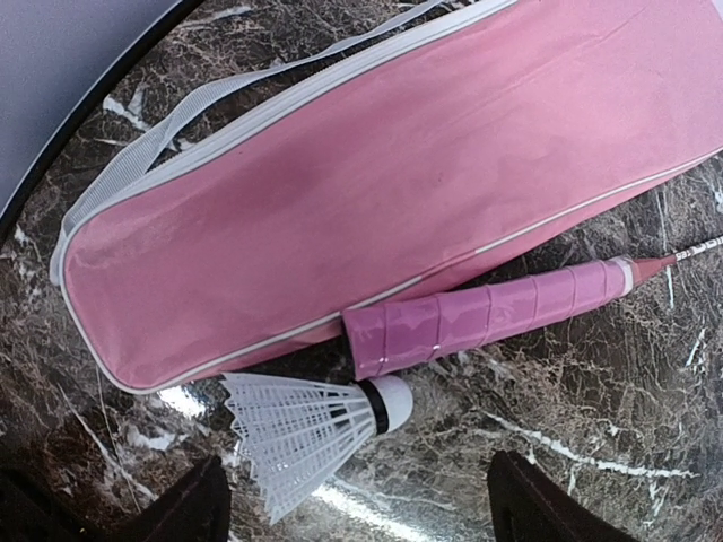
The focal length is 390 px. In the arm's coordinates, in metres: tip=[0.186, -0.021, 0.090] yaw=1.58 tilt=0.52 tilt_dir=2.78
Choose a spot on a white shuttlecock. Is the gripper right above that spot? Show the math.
White shuttlecock: at (299, 428)
Spot straight below the gripper: (333, 421)
Error right in the image ≈ -0.013 m
Error up in the image ≈ -0.001 m
Image right, in the arm's axes = (cos(yaw), sin(yaw)) = (cos(1.58), sin(1.58)) = (-0.009, 1.000)
Image up, in the arm's axes = (-sin(yaw), cos(yaw)) = (-1.000, -0.009)
Move = error right · image right + error up · image up = -0.013 · (-0.009, 1.000) + (-0.001) · (-1.000, -0.009) = (0.001, -0.013) m
Target = tip + move = (0.186, -0.021) + (0.001, -0.013) = (0.187, -0.034) m
Length of the move = √(0.001² + (-0.013)²) = 0.013 m
Lined up (within 0.02 m)? 0.013 < 0.02, so yes
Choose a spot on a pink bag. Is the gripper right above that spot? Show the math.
Pink bag: at (460, 141)
Spot straight below the gripper: (333, 421)
Error right in the image ≈ 0.070 m
Error up in the image ≈ 0.125 m
Image right, in the arm's axes = (cos(yaw), sin(yaw)) = (cos(1.58), sin(1.58)) = (-0.009, 1.000)
Image up, in the arm's axes = (-sin(yaw), cos(yaw)) = (-1.000, -0.009)
Move = error right · image right + error up · image up = 0.070 · (-0.009, 1.000) + 0.125 · (-1.000, -0.009) = (-0.126, 0.069) m
Target = tip + move = (0.186, -0.021) + (-0.126, 0.069) = (0.060, 0.048) m
Length of the move = √((-0.126)² + 0.069²) = 0.144 m
Lined up (within 0.02 m)? 0.144 ≥ 0.02, so no
